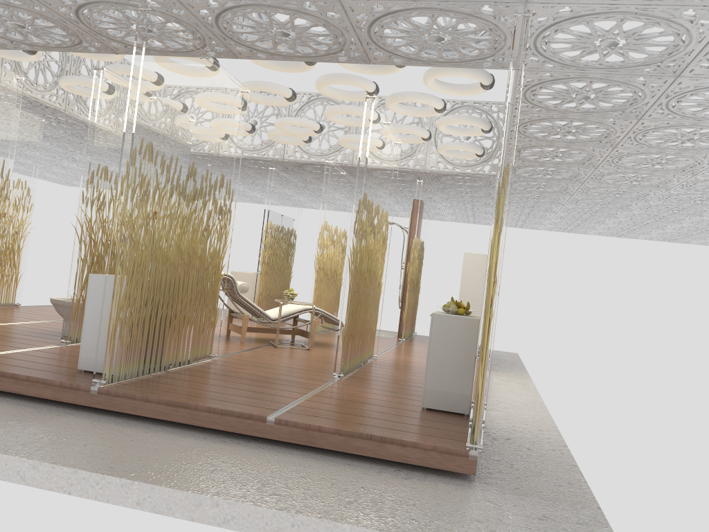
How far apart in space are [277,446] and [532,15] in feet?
10.7

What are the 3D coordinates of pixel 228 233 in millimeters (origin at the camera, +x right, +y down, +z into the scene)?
(-1190, -312, 5816)

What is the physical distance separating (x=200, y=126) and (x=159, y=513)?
3168mm

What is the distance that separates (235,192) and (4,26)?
8.14 feet

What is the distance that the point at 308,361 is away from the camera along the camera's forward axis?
6393 millimetres

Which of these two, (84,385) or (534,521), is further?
(84,385)

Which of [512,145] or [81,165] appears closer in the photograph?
[512,145]

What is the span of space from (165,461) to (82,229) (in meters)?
3.15

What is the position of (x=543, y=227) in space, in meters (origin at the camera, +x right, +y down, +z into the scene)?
(4.94, -1.00, 16.01)

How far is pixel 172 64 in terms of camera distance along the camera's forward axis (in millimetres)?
4526

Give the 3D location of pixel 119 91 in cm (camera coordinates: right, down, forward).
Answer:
(-229, -169, 597)

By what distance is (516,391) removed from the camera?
23.4 ft

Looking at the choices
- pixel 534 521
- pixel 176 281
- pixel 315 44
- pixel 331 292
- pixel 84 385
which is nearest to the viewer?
pixel 534 521

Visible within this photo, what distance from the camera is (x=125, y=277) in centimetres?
423

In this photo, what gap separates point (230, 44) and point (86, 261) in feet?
7.90

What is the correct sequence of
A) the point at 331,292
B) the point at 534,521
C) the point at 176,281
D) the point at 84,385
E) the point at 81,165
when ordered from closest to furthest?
the point at 534,521, the point at 84,385, the point at 176,281, the point at 331,292, the point at 81,165

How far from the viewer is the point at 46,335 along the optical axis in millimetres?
6105

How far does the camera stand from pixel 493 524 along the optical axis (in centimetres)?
293

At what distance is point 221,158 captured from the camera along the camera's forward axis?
5.50 m

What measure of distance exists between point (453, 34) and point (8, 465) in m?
3.95

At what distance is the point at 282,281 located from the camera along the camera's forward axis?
11388mm

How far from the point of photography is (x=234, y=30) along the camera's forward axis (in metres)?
4.96
